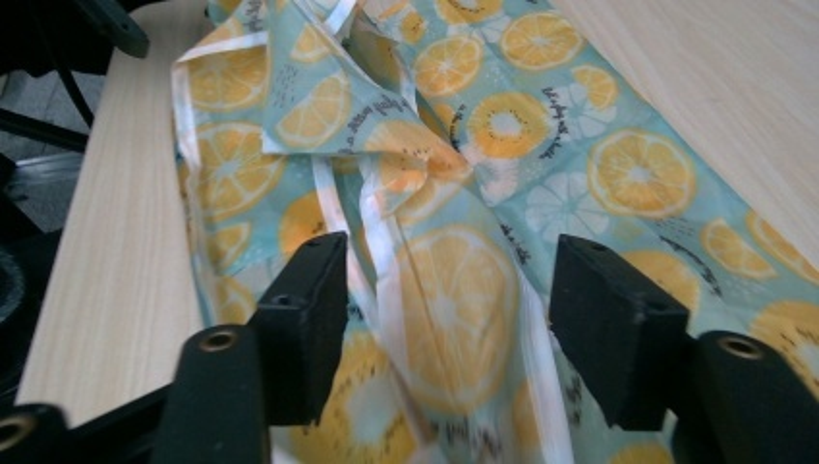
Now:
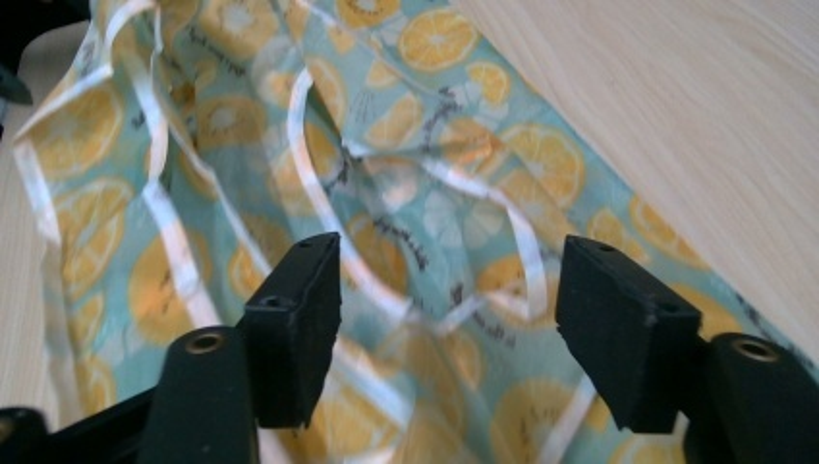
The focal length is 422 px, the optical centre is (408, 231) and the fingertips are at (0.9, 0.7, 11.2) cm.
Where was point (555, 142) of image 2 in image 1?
[664, 149]
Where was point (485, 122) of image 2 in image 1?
[591, 124]
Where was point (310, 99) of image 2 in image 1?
[418, 88]
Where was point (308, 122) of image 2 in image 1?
[417, 110]
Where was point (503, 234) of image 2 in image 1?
[609, 233]
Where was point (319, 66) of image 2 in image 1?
[424, 58]
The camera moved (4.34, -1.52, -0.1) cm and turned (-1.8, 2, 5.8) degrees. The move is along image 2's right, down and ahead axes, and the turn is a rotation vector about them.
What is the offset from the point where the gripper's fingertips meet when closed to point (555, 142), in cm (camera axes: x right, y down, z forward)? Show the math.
In image 1: (664, 149)
Lens distortion: small
With the camera's turn undone = (664, 149) rotated by (1.8, -2, -5.8) degrees = (636, 112)
Disparity in x = 636 − 555 = 81 px
Pixels from centre = 636 − 408 = 228 px
Depth = (focal length × move right − pixels from centre × move ahead) ÷ disparity = (422 × 4.34 − 228 × (-0.1)) ÷ 81 = (1831.48 − (-22.8)) ÷ 81 = 1854.28 ÷ 81 = 22.9 cm
Right of the camera = (x − centre x) × depth ÷ focal length = (555 − 408) × 22.9 ÷ 422 = 8.0 cm
Down from the camera = (y − centre y) × depth ÷ focal length = (142 − 231) × 22.9 ÷ 422 = -4.8 cm
Offset = (right, down, depth) − fingertips = (8.0, -4.8, 22.9) − (0.9, 0.7, 11.2) = (7.1, -5.5, 11.7) cm
Between the fingers? no
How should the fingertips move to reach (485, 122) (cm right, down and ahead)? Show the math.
In image 1: (591, 124)
Lens distortion: small
With the camera's turn undone = (591, 124) rotated by (1.8, -2, -5.8) degrees = (563, 94)
Disparity in x = 563 − 485 = 78 px
Pixels from centre = 563 − 408 = 155 px
Depth = (focal length × move right − pixels from centre × move ahead) ÷ disparity = (422 × 4.34 − 155 × (-0.1)) ÷ 78 = (1831.48 − (-15.5)) ÷ 78 = 1846.98 ÷ 78 = 23.7 cm
Right of the camera = (x − centre x) × depth ÷ focal length = (485 − 408) × 23.7 ÷ 422 = 4.3 cm
Down from the camera = (y − centre y) × depth ÷ focal length = (122 − 231) × 23.7 ÷ 422 = -6.1 cm
Offset = (right, down, depth) − fingertips = (4.3, -6.1, 23.7) − (0.9, 0.7, 11.2) = (3.4, -6.8, 12.5) cm
Between the fingers? no
